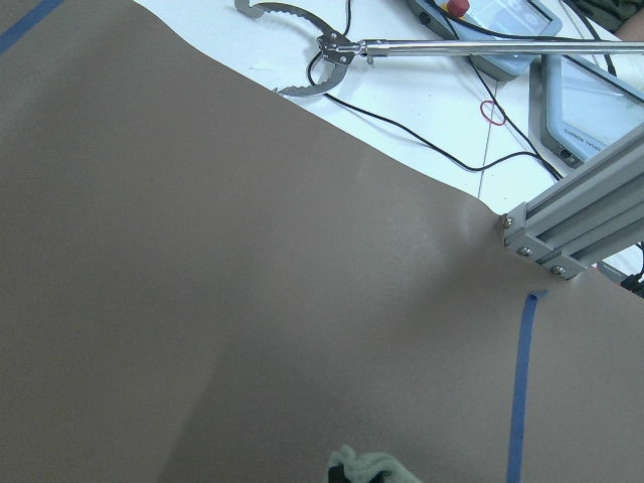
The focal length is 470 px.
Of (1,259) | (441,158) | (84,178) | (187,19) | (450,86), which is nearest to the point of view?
(1,259)

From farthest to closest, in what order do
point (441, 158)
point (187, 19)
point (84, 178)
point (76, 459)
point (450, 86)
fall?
point (450, 86) > point (441, 158) > point (187, 19) > point (84, 178) > point (76, 459)

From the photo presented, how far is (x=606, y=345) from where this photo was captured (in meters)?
0.364

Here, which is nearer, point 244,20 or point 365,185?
point 365,185

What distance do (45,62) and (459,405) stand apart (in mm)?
336

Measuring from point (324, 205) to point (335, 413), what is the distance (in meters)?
0.135

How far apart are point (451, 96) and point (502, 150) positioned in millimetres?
97

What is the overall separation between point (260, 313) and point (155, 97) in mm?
161

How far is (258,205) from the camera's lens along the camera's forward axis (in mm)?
303

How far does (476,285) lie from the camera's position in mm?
342

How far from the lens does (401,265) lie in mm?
324

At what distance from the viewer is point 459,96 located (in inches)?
24.27

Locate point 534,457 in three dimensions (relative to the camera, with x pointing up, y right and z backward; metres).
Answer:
(-0.136, 0.135, -0.297)

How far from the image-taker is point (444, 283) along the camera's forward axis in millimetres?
331

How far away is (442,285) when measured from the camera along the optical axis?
12.98 inches

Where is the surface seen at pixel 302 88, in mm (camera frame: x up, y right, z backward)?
(168, -22, -504)

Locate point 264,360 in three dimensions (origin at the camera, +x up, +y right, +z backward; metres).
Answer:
(-0.065, -0.032, -0.260)

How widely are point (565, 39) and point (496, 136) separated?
0.688ft

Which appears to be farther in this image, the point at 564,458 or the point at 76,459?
the point at 564,458

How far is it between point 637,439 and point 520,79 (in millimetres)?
526

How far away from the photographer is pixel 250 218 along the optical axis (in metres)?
0.296

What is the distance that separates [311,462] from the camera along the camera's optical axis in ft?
0.806

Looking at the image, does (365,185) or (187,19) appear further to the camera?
(187,19)
